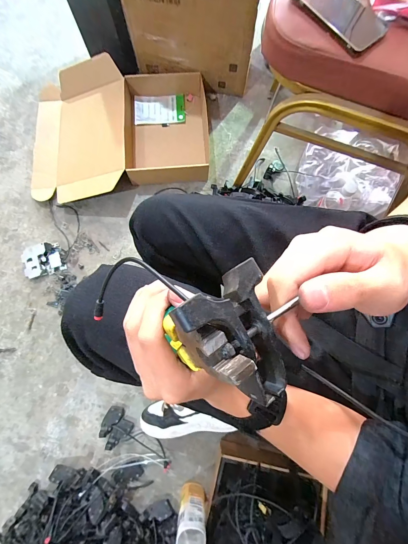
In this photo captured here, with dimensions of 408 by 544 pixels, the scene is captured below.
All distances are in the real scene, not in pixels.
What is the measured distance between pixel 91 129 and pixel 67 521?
1.110 metres

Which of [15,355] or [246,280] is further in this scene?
[15,355]

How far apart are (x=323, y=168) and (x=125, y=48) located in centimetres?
76.6

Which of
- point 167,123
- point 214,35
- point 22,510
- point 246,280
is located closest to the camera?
point 246,280

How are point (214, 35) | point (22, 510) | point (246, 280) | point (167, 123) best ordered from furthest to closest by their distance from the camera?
point (167, 123)
point (214, 35)
point (22, 510)
point (246, 280)

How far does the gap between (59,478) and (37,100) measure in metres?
1.192

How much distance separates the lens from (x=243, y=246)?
1.340 feet

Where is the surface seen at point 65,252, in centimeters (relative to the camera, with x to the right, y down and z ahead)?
(-43.3, -6.3, 81.5)

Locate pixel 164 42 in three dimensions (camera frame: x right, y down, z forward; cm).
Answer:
(-12.0, -70.7, 79.9)

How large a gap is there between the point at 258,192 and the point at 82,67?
733 millimetres

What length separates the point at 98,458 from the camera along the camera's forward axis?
27.84 inches

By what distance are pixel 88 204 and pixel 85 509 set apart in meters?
0.843

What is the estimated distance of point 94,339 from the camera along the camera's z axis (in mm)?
296

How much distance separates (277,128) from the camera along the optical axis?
0.577m

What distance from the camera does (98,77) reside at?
2.837 feet

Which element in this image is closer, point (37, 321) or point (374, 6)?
point (374, 6)

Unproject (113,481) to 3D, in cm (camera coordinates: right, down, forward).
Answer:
(-23.3, 54.3, 67.3)

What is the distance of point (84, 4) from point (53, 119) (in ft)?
1.118

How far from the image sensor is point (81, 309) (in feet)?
0.953

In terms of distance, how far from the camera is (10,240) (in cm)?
82.5

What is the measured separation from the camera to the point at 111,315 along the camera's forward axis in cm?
28.3

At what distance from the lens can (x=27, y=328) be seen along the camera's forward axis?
2.530 feet
